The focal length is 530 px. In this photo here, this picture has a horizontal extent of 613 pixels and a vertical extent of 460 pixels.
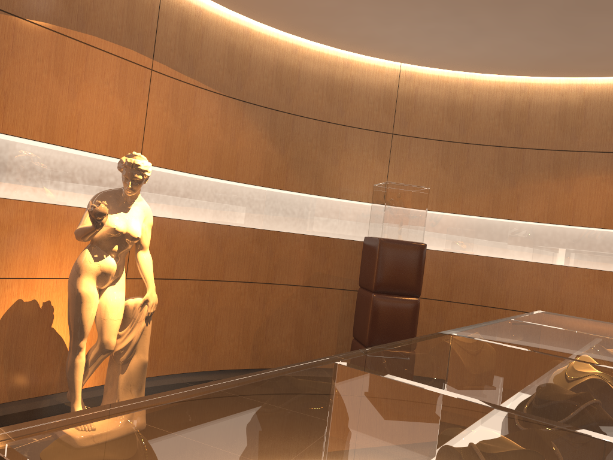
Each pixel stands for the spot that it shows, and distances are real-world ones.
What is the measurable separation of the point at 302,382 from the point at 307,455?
27cm

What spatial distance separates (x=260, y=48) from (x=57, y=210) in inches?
94.0

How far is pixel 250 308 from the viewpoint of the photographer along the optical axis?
507 centimetres

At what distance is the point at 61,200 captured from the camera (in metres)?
3.71

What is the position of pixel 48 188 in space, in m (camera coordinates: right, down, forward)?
(-1.76, -0.28, 3.62)

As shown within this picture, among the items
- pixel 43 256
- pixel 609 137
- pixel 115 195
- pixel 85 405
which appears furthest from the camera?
pixel 609 137

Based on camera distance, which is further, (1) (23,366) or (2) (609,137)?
(2) (609,137)

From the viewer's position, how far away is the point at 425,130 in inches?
219

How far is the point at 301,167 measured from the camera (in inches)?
207

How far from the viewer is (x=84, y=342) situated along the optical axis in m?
3.33

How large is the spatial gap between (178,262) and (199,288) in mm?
330

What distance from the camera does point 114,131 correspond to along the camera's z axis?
13.1 ft

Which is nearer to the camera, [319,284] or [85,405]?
[85,405]

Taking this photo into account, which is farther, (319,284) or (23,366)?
(319,284)

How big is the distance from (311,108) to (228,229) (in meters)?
1.48

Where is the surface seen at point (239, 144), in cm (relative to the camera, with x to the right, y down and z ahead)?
(-62, -79, 489)

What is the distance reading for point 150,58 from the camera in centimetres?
419

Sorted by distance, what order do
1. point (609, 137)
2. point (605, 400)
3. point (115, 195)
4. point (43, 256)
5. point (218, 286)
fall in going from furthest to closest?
point (609, 137) > point (218, 286) > point (43, 256) > point (115, 195) > point (605, 400)

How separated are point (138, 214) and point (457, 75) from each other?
3741 millimetres

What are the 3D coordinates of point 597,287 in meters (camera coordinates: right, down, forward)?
(2.82, 0.56, 5.15)

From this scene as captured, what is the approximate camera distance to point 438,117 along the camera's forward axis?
5574 millimetres

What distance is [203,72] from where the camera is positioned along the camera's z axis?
459 centimetres

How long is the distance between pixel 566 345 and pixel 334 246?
3921 mm
